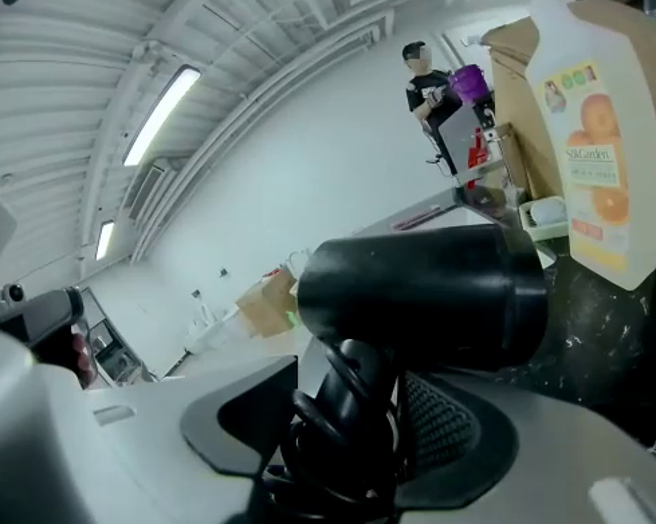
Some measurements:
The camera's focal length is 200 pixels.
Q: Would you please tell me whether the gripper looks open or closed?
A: Partly open, around a dark object
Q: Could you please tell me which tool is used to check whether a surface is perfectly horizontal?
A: A spirit level
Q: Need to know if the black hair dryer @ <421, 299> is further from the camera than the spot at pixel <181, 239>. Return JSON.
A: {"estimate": false}
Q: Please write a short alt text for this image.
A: A gripper's view of a black cylindrical device with a coiled cord, in a bright white workspace.
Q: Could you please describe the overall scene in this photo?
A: This is a tilted, wide-angle view of an indoor workspace with white walls, a ribbed white ceiling and long bright lights. A dark cylindrical object with a cord is in the foreground, near a dark countertop holding a large labelled container. Cardboard boxes and a person in dark clothing can be seen farther back.
